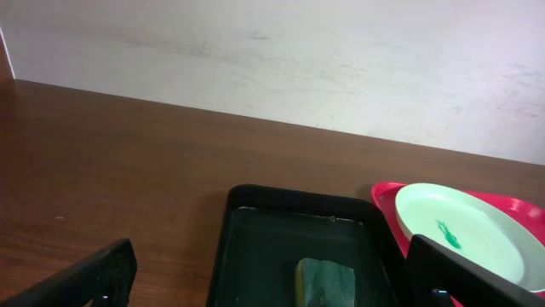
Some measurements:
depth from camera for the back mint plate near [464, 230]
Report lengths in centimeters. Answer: Around 39.0 cm.
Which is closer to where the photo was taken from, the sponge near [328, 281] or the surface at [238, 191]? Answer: I'd say the sponge near [328, 281].
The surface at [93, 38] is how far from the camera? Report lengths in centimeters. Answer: The camera is 54.0 cm from the surface at [93, 38].
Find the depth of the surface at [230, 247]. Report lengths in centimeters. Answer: I'd say 30.0 cm.
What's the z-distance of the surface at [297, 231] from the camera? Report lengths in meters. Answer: 0.336 m.
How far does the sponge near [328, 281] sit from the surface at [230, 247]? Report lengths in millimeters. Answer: ~108 mm
